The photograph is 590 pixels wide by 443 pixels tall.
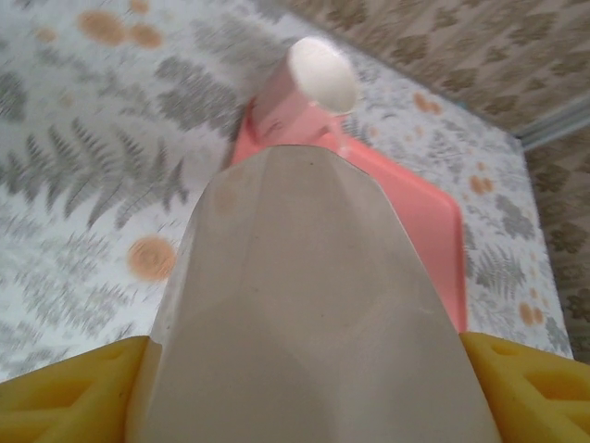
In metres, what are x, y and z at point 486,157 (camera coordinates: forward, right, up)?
(0.707, 0.380, 0.128)

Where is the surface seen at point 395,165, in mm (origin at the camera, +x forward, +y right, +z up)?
(525, 146, 82)

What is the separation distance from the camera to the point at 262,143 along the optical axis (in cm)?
40.1

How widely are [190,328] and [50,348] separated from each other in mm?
267

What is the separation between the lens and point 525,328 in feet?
1.96

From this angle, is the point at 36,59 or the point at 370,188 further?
the point at 36,59

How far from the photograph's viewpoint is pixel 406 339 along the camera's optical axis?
62mm

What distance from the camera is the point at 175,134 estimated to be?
0.36 meters

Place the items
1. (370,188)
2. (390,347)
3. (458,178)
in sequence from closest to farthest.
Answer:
(390,347) → (370,188) → (458,178)

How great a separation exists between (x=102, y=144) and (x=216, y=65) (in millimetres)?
168

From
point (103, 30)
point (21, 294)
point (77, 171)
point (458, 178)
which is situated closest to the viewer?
point (21, 294)

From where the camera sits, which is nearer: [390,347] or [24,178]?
[390,347]

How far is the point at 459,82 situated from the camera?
2.302ft

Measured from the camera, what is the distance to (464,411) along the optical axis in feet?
0.21

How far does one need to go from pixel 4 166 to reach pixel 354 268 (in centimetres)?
32.1

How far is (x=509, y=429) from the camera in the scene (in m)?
0.07

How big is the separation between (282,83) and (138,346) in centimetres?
29.1

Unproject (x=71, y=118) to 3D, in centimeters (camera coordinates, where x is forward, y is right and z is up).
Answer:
(31.6, -19.6, 9.1)

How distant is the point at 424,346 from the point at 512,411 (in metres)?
0.03

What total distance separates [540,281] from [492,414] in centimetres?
73.6

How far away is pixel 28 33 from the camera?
0.32 m

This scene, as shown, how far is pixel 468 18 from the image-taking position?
22.45 inches
